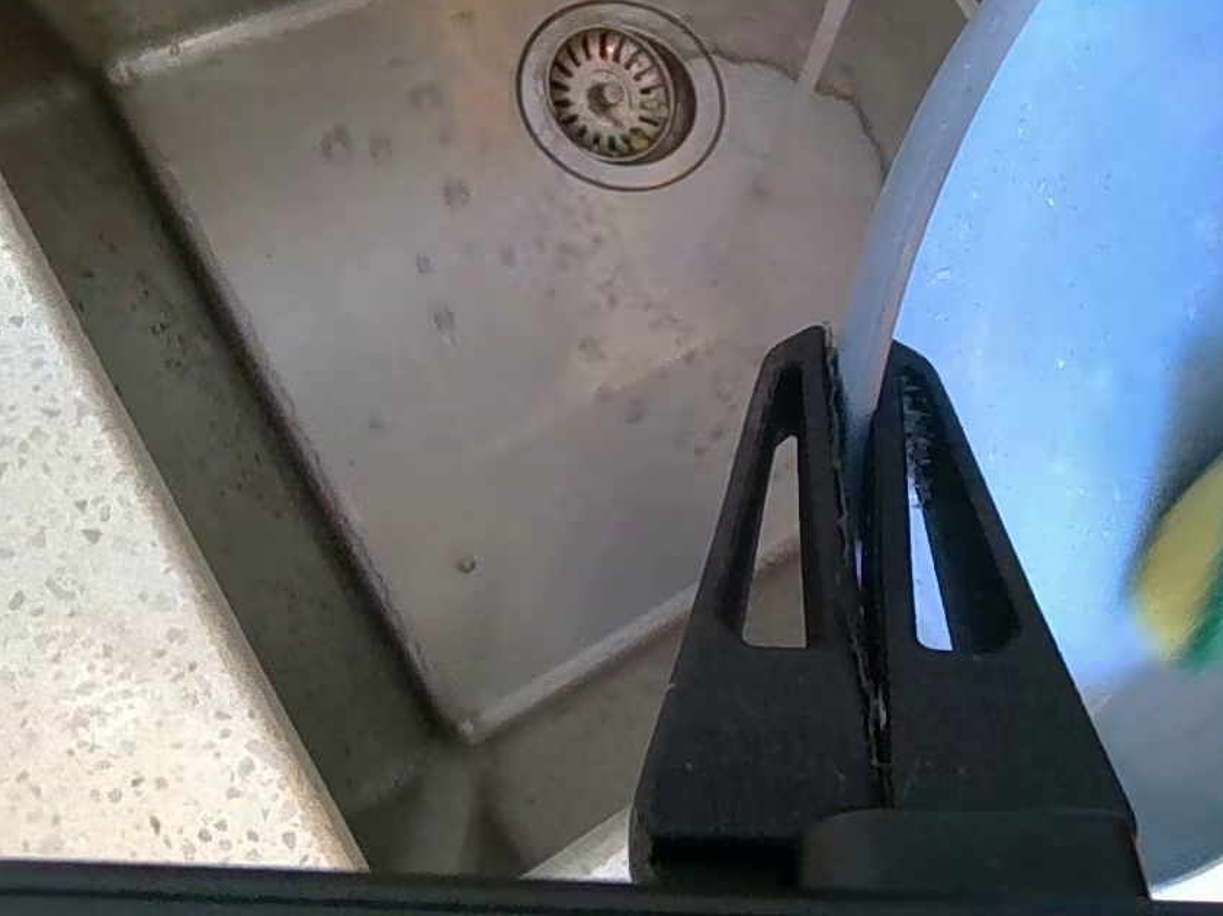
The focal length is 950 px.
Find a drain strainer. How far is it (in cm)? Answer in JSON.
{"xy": [620, 86], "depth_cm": 54.7}
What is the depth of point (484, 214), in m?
0.512
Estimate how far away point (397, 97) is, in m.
0.510
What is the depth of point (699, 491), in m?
0.513
